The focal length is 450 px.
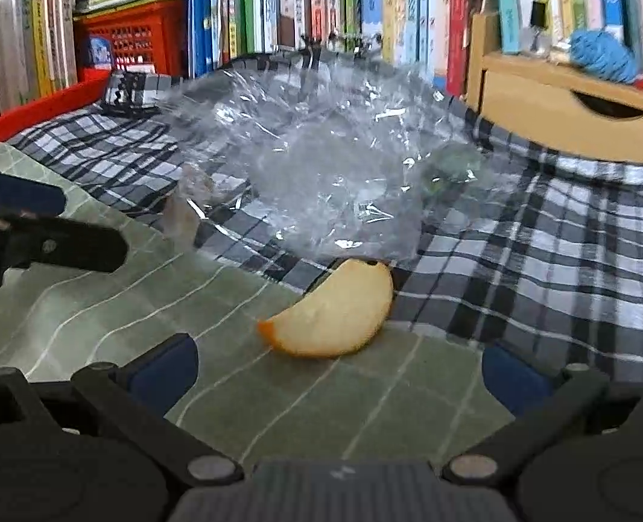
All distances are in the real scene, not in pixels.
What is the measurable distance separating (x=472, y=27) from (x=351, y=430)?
34.2cm

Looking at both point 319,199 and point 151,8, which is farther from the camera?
point 151,8

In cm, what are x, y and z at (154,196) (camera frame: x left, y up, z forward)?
(12.7, 4.7, 32.1)

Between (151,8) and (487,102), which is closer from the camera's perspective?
(487,102)

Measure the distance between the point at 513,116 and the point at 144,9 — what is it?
1.470 feet

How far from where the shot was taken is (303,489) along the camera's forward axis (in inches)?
2.11

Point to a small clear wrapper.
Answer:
(184, 214)

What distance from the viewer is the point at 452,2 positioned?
0.34 metres

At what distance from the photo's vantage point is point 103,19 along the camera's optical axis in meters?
0.52

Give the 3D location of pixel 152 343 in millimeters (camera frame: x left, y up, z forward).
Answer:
(79, -39, 197)

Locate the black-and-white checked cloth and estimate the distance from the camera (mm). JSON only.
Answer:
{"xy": [591, 257], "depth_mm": 240}

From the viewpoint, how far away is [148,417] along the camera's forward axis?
0.226 ft

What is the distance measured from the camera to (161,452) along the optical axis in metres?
0.06

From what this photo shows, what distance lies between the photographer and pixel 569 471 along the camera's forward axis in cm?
5.1

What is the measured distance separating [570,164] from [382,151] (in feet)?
0.68

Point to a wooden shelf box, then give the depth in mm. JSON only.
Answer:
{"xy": [591, 124], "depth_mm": 311}

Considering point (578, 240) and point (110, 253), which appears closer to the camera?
point (110, 253)

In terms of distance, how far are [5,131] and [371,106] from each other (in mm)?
464

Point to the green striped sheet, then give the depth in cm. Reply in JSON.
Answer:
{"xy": [48, 329], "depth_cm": 20.2}

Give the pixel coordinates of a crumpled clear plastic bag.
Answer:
(319, 160)

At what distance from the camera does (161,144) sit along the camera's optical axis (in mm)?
403

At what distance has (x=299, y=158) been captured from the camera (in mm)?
206
